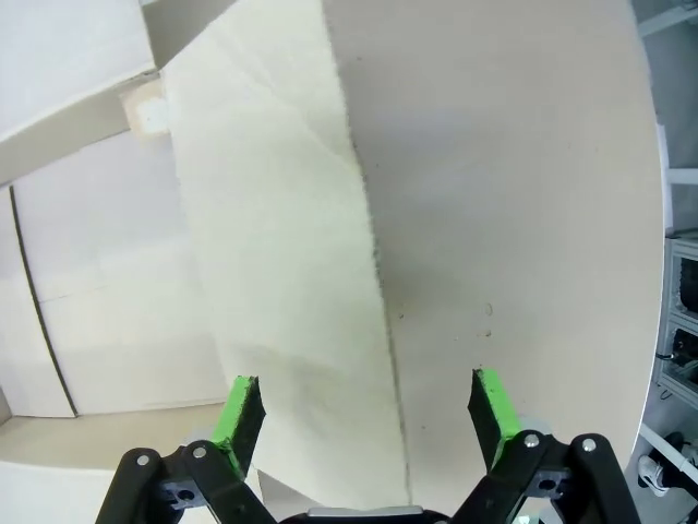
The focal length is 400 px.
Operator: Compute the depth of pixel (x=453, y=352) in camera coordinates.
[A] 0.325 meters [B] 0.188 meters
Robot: [A] 0.325 meters
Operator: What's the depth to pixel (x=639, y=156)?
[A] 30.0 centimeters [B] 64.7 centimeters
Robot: [A] 30.0 centimeters
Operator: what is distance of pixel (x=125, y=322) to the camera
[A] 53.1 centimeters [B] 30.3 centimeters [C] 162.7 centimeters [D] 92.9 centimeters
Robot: [B] 30.3 centimeters
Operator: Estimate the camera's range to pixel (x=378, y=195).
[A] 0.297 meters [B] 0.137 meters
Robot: [A] 0.297 meters
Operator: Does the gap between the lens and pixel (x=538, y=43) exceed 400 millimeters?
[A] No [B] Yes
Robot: [A] No
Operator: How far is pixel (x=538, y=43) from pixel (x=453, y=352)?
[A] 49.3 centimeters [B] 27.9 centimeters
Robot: [B] 27.9 centimeters
